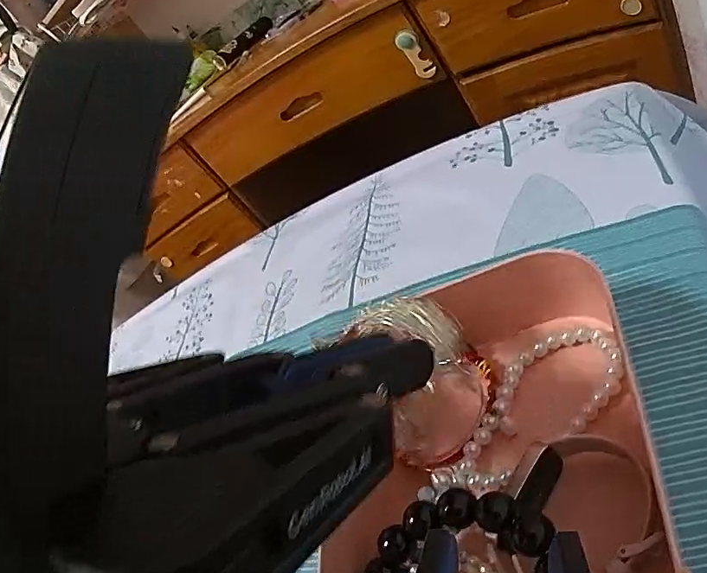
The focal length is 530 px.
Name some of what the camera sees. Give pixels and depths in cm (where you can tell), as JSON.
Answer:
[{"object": "black bead bracelet", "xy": [478, 514]}, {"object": "pearl beads", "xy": [590, 380], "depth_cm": 20.9}]

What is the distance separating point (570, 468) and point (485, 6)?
0.733 metres

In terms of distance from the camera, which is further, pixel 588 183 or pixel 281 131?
pixel 281 131

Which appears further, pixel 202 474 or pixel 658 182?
pixel 658 182

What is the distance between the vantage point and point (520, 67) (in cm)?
77.1

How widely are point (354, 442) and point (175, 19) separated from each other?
157.7cm

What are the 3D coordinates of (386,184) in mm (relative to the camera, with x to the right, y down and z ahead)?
(24, -85, 436)

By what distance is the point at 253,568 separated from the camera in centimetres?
8.3

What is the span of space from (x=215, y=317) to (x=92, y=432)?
0.407 metres

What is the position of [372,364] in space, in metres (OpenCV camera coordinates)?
(0.006, 0.024, 0.166)

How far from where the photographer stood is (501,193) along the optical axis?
0.339m

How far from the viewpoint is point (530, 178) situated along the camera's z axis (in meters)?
0.332

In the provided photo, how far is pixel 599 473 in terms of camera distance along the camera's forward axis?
0.174 m

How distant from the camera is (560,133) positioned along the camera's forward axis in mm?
350

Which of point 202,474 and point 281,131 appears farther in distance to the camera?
point 281,131

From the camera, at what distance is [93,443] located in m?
0.081

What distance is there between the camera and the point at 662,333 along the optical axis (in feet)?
0.669

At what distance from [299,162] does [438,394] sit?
83.7 centimetres
